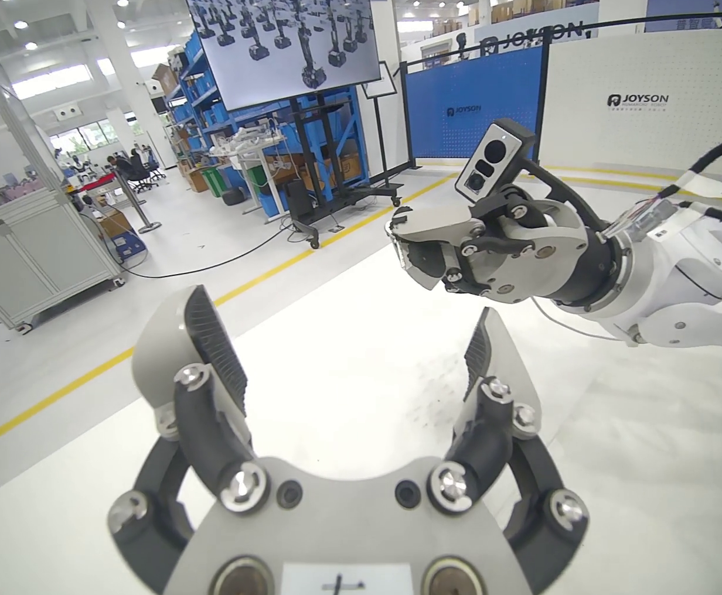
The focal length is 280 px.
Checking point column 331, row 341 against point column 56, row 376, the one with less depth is point column 331, row 341.
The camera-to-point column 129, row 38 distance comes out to 4.45 meters.
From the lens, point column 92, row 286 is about 2.54 meters away.
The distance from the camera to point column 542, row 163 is 2.58 meters.
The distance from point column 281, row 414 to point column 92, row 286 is 3.35 meters.
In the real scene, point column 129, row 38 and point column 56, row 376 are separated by 6.29 meters, point to point.
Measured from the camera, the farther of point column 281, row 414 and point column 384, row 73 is point column 384, row 73.
